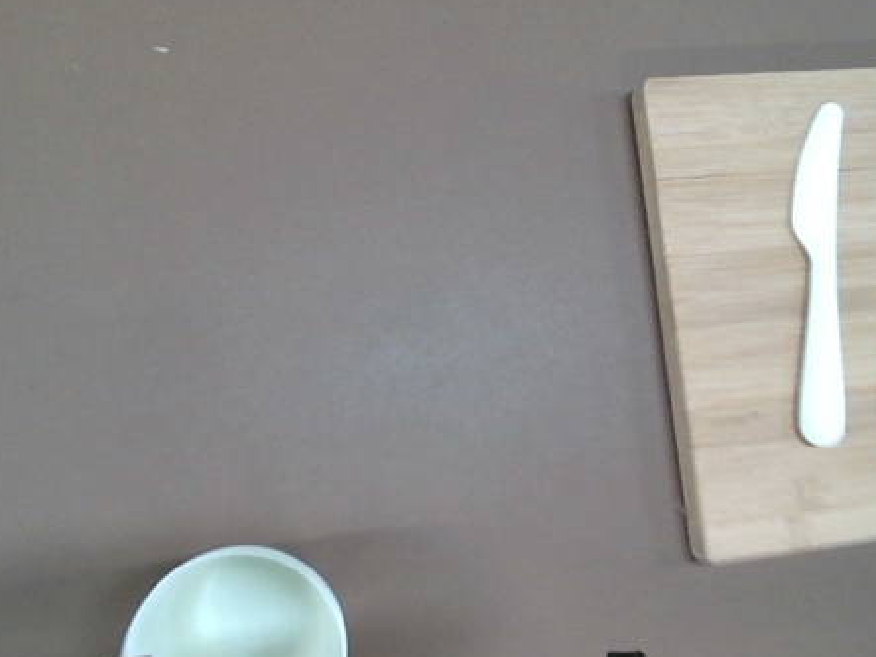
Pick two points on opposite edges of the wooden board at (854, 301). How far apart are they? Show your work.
Physical size: about 23.9 cm
Edges: (844, 69), (866, 539)
Size in the image = sqrt((866 - 844)^2 + (539 - 69)^2) = 471 px
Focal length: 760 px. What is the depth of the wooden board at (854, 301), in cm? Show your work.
Distance = focal length * physical size / size in the image = 760 * 23.9 / 471 = 38.6 cm
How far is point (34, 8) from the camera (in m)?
0.348
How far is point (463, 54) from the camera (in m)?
0.375
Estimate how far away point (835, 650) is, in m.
0.377
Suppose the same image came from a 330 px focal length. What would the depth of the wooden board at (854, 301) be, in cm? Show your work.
Distance = focal length * physical size / size in the image = 330 * 23.9 / 471 = 16.7 cm
